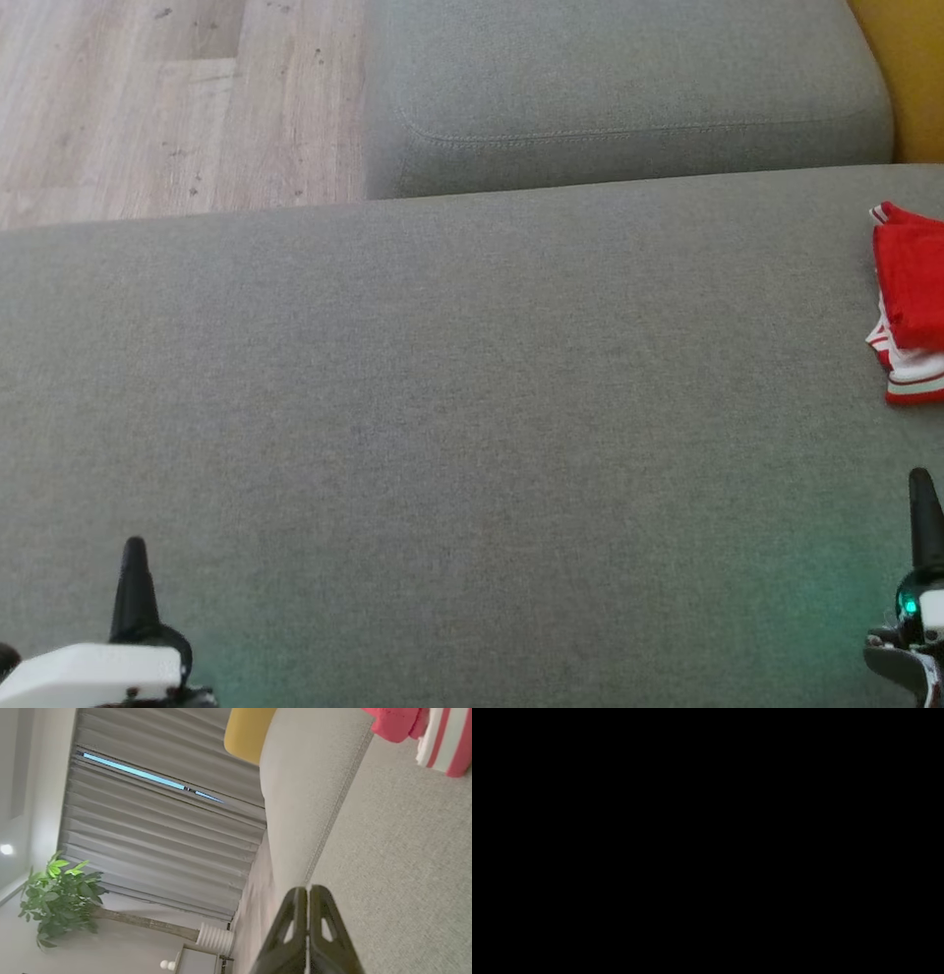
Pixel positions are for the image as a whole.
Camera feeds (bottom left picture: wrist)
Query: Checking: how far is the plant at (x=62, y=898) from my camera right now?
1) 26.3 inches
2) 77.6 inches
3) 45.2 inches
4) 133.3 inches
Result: 4)
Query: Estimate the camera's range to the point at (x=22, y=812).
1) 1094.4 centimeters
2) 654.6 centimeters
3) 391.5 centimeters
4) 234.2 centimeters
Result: 3)
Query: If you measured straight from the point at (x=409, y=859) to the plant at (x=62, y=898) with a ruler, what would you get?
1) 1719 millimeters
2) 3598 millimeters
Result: 2)
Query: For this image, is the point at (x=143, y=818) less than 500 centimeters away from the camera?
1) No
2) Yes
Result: 2)
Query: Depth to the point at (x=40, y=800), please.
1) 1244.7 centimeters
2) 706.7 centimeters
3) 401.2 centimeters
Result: 3)
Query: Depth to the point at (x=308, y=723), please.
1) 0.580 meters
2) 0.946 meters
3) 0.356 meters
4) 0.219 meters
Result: 2)
